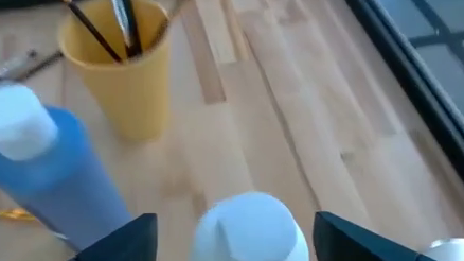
Suppose the picture is spun 180°: on which side of the tan cup does the purple paint bottle at (45,168) land, right or left?
Right.

If the photo is revealed on screen with a downward wipe, which of the white cap at (9,116) or the purple paint bottle at (45,168) shows up first?
The white cap.

Suppose the image is rotated so its right edge becomes the top edge. Would the tan cup be above or below the purple paint bottle at (45,168)?
Above.

With one ping from a sonar on the camera, would it pick up the echo off the purple paint bottle at (45,168) before the one off the tan cup?
Yes.

Would the tan cup take up less of the picture if it were relocated to the purple paint bottle at (45,168)'s position?
No.

